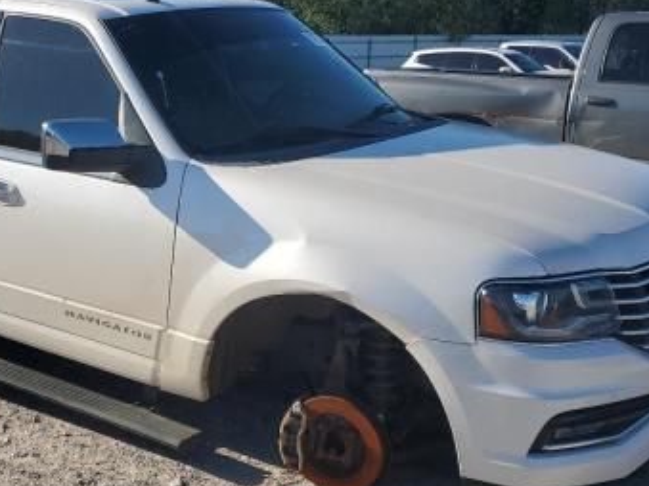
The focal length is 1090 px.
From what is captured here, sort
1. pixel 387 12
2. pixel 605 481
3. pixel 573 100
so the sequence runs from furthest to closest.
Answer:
pixel 387 12 → pixel 573 100 → pixel 605 481

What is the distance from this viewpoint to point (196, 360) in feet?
13.7

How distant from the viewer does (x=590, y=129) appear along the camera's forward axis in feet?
32.0

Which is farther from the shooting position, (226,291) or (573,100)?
(573,100)

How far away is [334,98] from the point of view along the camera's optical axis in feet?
16.4

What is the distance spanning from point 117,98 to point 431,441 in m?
1.86

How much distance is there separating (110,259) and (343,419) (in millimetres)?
1127

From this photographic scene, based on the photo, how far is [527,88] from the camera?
1024 centimetres

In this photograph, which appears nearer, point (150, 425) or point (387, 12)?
point (150, 425)

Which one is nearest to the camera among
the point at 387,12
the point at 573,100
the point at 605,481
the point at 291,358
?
the point at 605,481

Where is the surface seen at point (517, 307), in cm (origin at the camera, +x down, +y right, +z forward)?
(21, 62, 360)

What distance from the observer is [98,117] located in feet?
14.7

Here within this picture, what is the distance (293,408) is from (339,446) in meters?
0.23

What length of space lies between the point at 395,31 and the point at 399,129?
40137mm

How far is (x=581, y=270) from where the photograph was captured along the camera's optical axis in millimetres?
3661

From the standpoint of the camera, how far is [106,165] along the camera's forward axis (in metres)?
4.07

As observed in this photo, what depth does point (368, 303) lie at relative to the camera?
375 cm

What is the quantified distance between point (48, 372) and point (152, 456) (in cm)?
113

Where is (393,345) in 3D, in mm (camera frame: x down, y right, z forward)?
(373, 248, 4009)

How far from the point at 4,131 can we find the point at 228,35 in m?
1.08

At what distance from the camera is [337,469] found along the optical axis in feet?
13.7

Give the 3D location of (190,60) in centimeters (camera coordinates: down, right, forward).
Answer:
(-78, -57, 464)

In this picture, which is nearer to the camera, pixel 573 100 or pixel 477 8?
pixel 573 100
